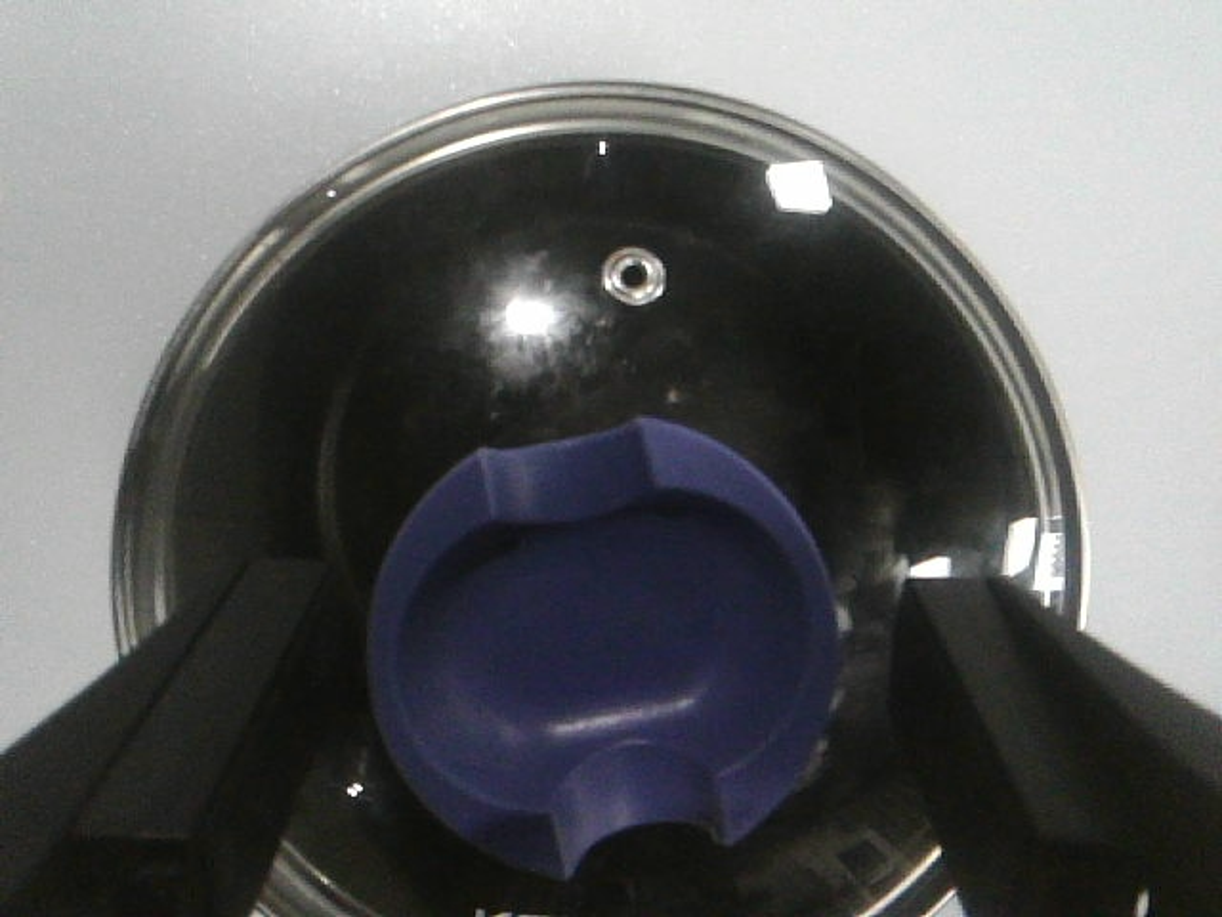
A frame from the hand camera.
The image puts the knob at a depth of 121 millimeters.
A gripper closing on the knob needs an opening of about 59 millimeters.
